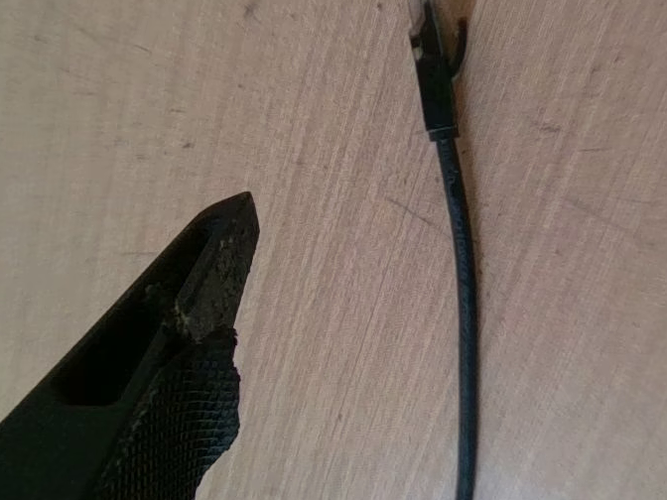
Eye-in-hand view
Input: Which one's further back, the surface at 630,141 or the surface at 353,199?
Output: the surface at 353,199
Input: Which one's further back, the surface at 12,445 or the surface at 296,450?
Output: the surface at 296,450
Input: Along the viewing direction, how far away is the surface at 462,386?
Output: 7.5 inches
Input: How far is the surface at 630,141 from the surface at 118,61?
Output: 5.8 inches
Input: Distance of the surface at 556,351 from the lens?
Output: 7.0 inches
Input: distance the surface at 296,450 and the surface at 462,386
Output: 2.5 inches
